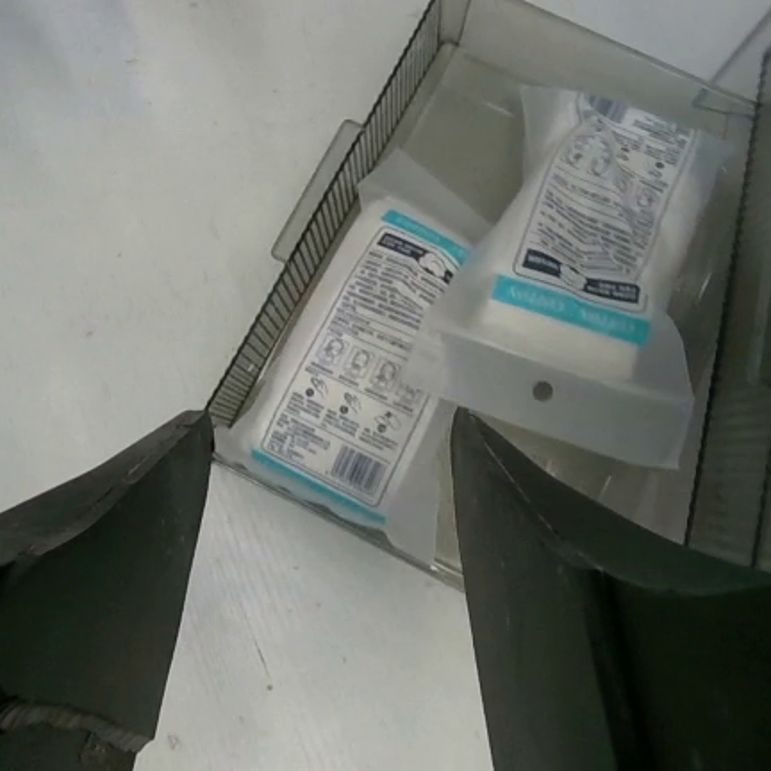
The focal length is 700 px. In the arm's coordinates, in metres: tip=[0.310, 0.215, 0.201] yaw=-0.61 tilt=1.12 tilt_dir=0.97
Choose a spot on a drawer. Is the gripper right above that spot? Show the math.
Drawer: pixel (359, 145)
Going straight down, the gripper lands at: (348, 471)
Gap right in the image ≈ 0.004 m
Gap up in the image ≈ 0.149 m
Image right, in the arm's axes = (cos(yaw), sin(yaw)) = (cos(-0.61), sin(-0.61)) = (0.820, -0.573)
Image up, in the arm's axes = (-sin(yaw), cos(yaw)) = (0.573, 0.820)
Move = gap right × image right + gap up × image up = 0.004 × (0.820, -0.573) + 0.149 × (0.573, 0.820) = (0.089, 0.120) m
Target = tip + move = (0.310, 0.215) + (0.089, 0.120) = (0.399, 0.335) m
Length of the move = √(0.089² + 0.120²) = 0.149 m
Lined up (within 0.02 m)? 0.149 ≥ 0.02, so no
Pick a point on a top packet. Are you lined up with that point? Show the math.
Top packet: pixel (593, 254)
Going straight down, the gripper lands at: (348, 471)
Gap right in the image ≈ 0.097 m
Gap up in the image ≈ 0.084 m
Image right, in the arm's axes = (cos(yaw), sin(yaw)) = (cos(-0.61), sin(-0.61)) = (0.820, -0.573)
Image up, in the arm's axes = (-sin(yaw), cos(yaw)) = (0.573, 0.820)
Move = gap right × image right + gap up × image up = 0.097 × (0.820, -0.573) + 0.084 × (0.573, 0.820) = (0.128, 0.013) m
Target = tip + move = (0.310, 0.215) + (0.128, 0.013) = (0.438, 0.228) m
Length of the move = √(0.128² + 0.013²) = 0.129 m
Lined up (within 0.02 m)? 0.129 ≥ 0.02, so no
